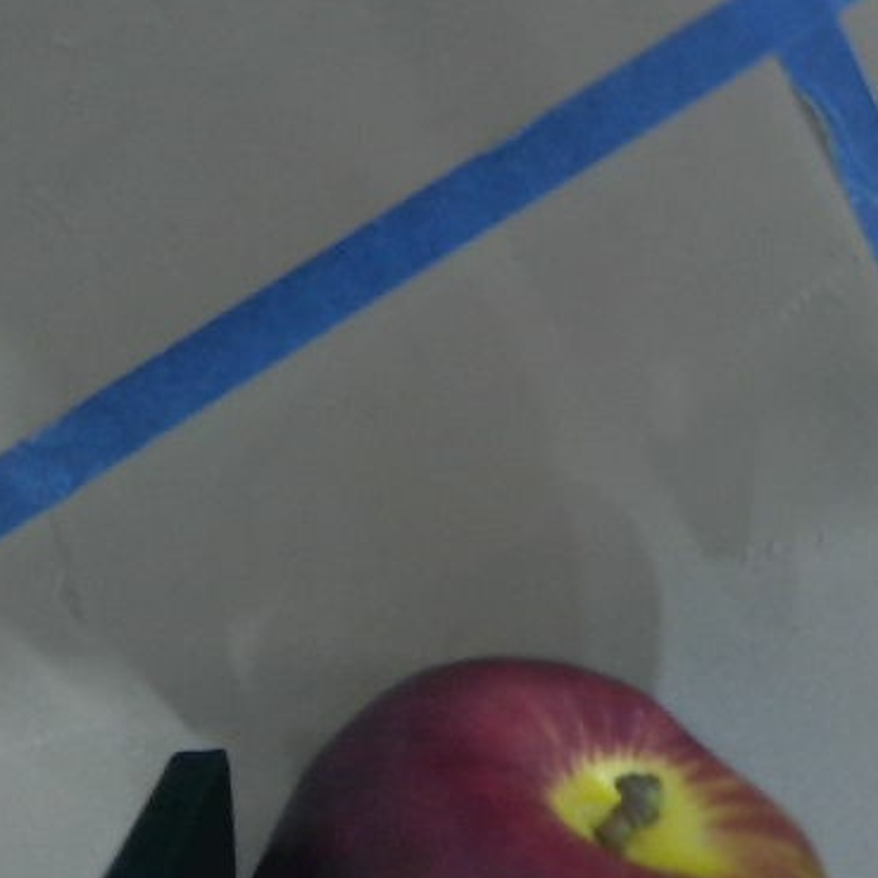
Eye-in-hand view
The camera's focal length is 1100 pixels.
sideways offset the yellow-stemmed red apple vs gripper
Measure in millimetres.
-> 8mm to the left
